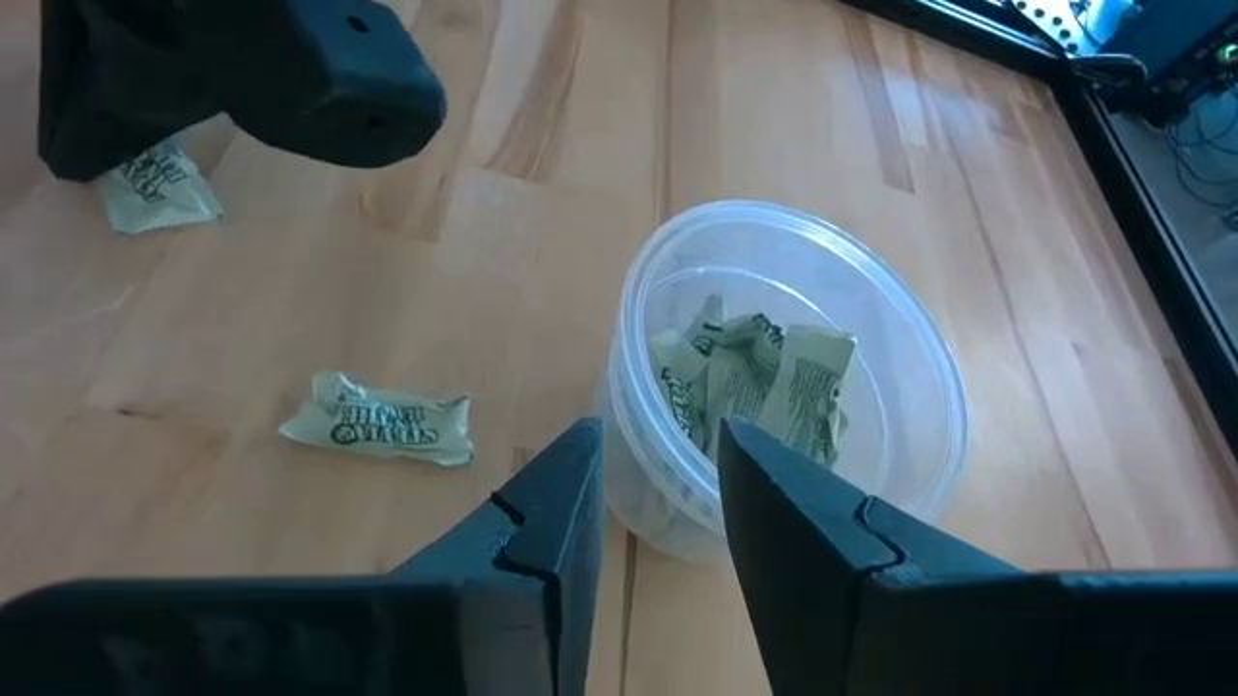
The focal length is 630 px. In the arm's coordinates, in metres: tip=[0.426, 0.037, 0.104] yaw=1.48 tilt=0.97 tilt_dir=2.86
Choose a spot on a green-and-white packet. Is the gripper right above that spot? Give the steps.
Green-and-white packet: pixel (354, 418)
Where the gripper would land: (553, 593)
Gap right in the picture: about -0.070 m
Gap up in the picture: about 0.047 m
Picture right, in the arm's axes = (cos(yaw), sin(yaw)) = (cos(1.48), sin(1.48)) = (0.091, 0.996)
Picture up, in the arm's axes = (-sin(yaw), cos(yaw)) = (-0.996, 0.091)
Move = gap right * picture right + gap up * picture up = -0.070 * (0.091, 0.996) + 0.047 * (-0.996, 0.091) = (-0.053, -0.065) m
New position = tip + move = (0.426, 0.037) + (-0.053, -0.065) = (0.373, -0.028) m
Length of the move = sqrt((-0.053)^2 + (-0.065)^2) = 0.084 m
Lined up (within 0.02 m)? 0.084 >= 0.02, so no
